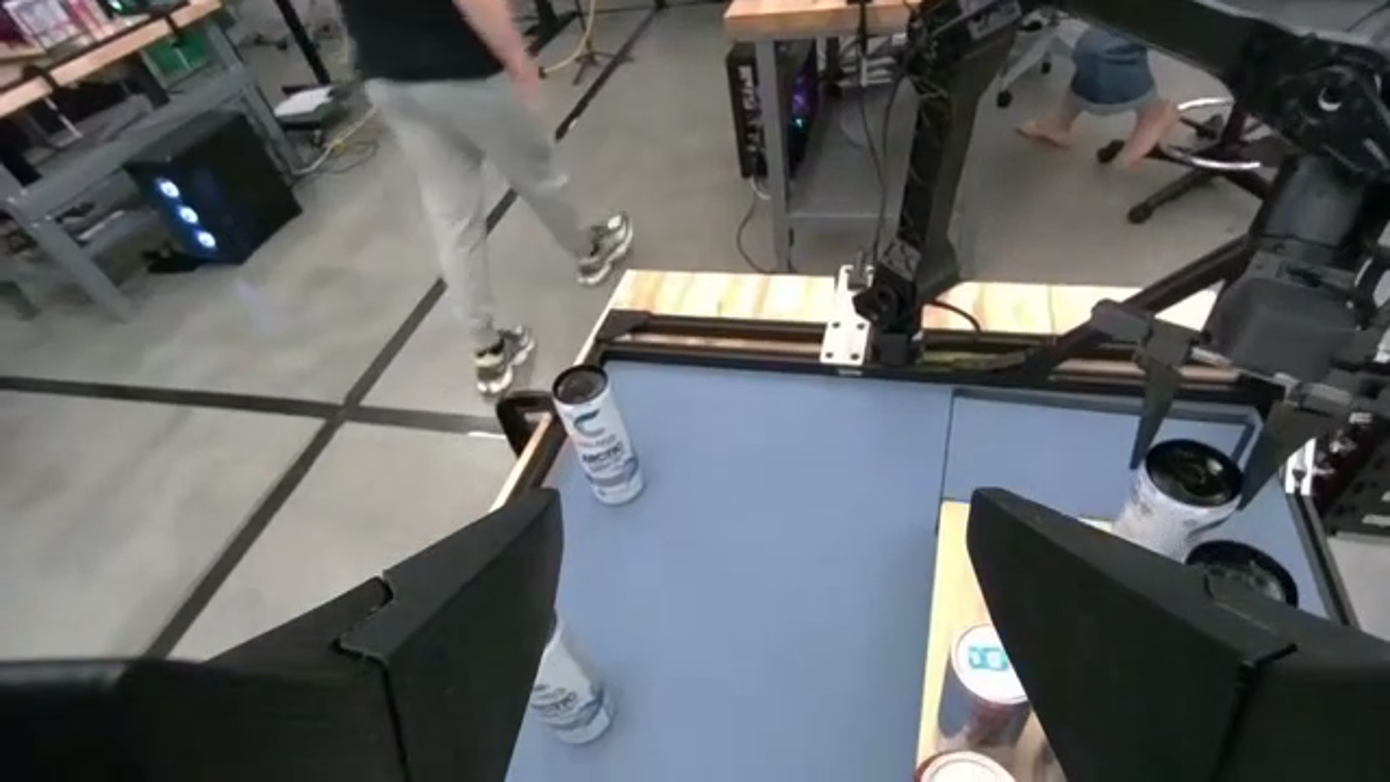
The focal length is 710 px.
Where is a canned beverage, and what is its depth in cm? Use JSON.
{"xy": [572, 707], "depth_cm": 53.6}
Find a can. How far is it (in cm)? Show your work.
Position in the image: (587, 405)
Edge pixels: (574, 444), (624, 425)
Span in pixels = sqrt((624 - 574)^2 + (444 - 425)^2) = 53 px
True span ≈ 5.2 cm
Depth = focal length * true span / span in pixels = 710 * 5.2 / 53 = 69.7 cm
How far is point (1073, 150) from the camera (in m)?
2.569
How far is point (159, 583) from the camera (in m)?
1.874
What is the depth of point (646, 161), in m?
3.005
